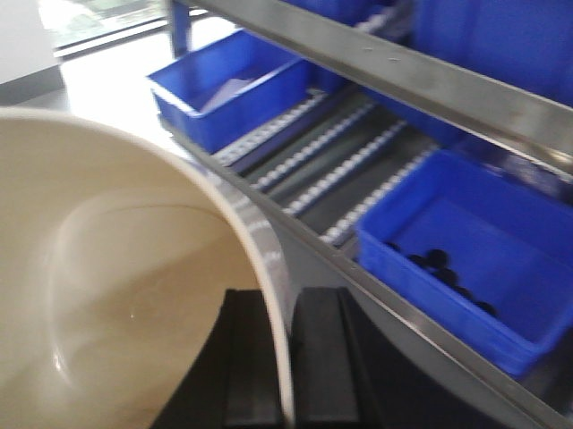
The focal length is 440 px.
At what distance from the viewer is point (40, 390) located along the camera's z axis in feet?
0.560

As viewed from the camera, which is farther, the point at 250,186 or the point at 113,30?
the point at 113,30

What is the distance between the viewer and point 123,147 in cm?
13.1

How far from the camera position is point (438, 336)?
1031 mm

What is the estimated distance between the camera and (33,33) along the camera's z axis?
1.838 m

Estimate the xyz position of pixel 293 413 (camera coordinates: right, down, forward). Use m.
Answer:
(0.001, 0.038, 0.080)

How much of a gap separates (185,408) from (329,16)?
2.790 ft

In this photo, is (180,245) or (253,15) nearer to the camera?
(180,245)

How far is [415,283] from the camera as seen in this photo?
1.010 m

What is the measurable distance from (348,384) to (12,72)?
2309 millimetres

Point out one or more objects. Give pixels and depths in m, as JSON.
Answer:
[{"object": "white bin", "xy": [115, 268], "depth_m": 0.179}]

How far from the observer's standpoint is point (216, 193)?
0.357 ft

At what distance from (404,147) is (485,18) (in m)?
0.994

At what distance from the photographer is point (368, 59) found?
2.331ft

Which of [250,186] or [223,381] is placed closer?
[223,381]

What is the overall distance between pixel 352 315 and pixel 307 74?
1.491 meters

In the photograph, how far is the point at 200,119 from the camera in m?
1.422

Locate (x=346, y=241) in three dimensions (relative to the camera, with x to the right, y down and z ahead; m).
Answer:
(0.167, 0.121, 1.257)
